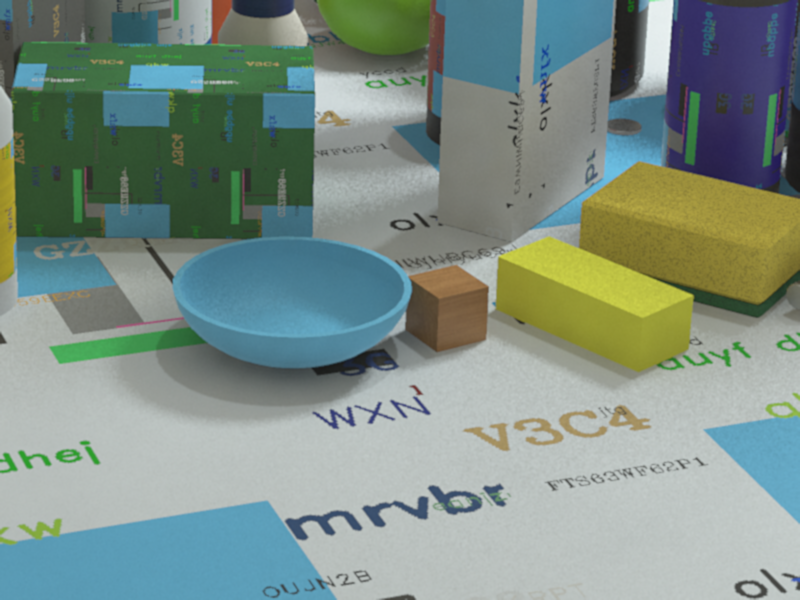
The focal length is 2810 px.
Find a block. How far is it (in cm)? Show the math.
Position in the image: (594, 303)
Edge pixels: (497, 264), (689, 343)
Size in the image = sqrt((689 - 497)^2 + (343 - 264)^2) = 208 px
Physical size: about 9.0 cm
Depth = focal length * physical size / size in the image = 2810 * 9.0 / 208 = 121.6 cm
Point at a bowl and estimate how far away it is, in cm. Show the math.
Position in the image: (291, 299)
Edge pixels: (176, 302), (407, 302)
Size in the image = 407 - 176 = 231 px
Physical size: about 9.5 cm
Depth = focal length * physical size / size in the image = 2810 * 9.5 / 231 = 115.6 cm
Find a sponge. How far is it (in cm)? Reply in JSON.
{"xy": [697, 235], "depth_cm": 122.2}
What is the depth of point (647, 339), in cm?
116.8
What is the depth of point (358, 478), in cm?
108.1
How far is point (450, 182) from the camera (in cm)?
129.3
